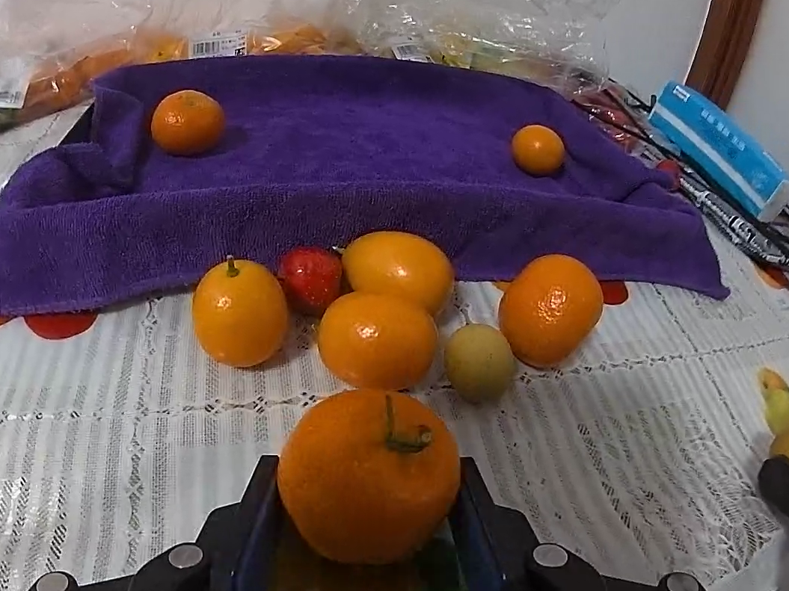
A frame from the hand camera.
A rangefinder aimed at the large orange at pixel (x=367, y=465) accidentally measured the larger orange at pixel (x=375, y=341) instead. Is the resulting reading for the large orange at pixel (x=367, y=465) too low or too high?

too high

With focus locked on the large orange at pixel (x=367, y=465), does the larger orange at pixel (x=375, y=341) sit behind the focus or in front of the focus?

behind the focus

